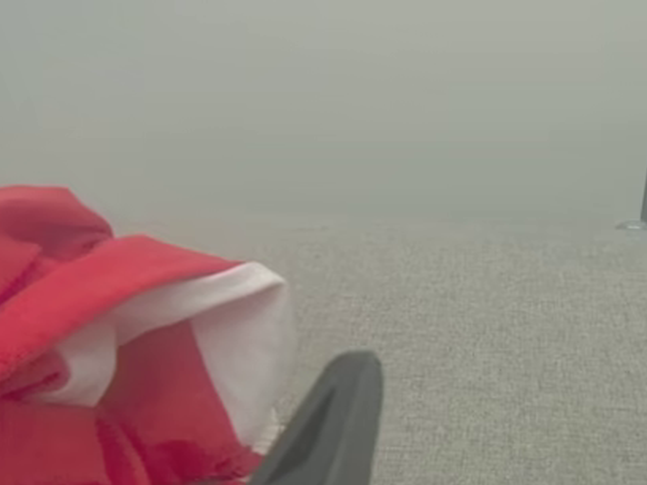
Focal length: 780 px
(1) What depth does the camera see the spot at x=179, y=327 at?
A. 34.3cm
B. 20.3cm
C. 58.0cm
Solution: B
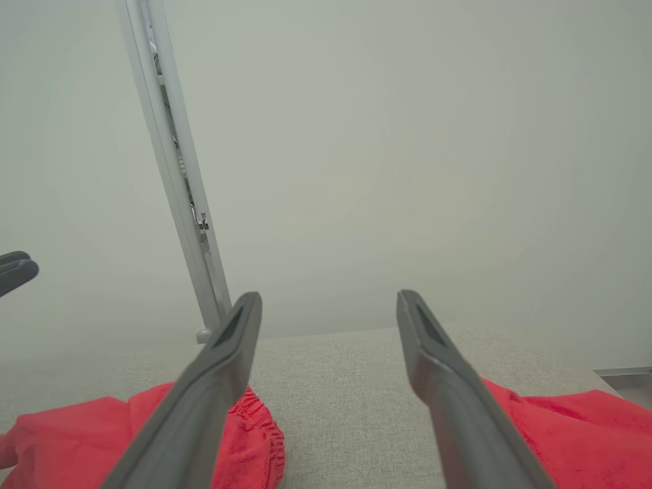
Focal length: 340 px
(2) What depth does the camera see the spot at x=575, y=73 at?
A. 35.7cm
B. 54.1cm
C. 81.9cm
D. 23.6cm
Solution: B
